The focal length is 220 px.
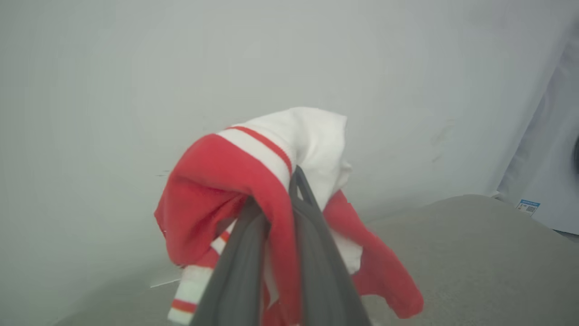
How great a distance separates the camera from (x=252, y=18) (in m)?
0.416

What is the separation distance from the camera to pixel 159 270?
582 millimetres

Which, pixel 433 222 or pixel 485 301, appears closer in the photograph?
pixel 485 301

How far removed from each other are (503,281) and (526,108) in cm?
80.6

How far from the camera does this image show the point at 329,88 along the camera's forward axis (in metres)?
0.524

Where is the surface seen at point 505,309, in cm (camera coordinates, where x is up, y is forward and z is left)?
(-25.4, 33.7, -35.9)

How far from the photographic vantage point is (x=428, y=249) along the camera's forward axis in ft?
1.491

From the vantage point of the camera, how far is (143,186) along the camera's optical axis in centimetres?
47.9

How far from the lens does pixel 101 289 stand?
0.538 meters

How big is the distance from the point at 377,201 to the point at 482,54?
54.6cm

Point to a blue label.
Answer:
[526,208]

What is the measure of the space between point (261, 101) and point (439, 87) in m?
0.523

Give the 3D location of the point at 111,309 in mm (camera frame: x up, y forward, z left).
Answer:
(-272, 371, 313)

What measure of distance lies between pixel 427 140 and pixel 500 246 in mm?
354

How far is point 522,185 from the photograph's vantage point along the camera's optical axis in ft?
2.956

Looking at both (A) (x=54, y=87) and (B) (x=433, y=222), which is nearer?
(A) (x=54, y=87)

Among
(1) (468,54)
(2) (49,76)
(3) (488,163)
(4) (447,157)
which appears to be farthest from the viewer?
(3) (488,163)

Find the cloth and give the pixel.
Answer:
(235, 180)

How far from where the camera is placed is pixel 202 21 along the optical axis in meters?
0.393
